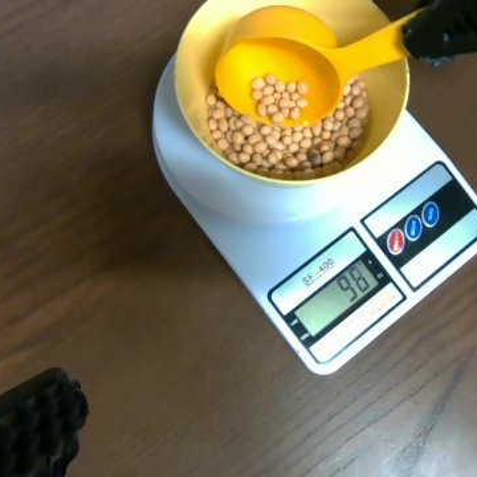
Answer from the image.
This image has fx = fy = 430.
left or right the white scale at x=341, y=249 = Right
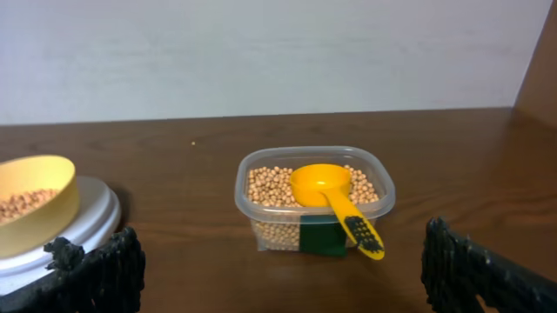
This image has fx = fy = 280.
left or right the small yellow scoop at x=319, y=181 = Right
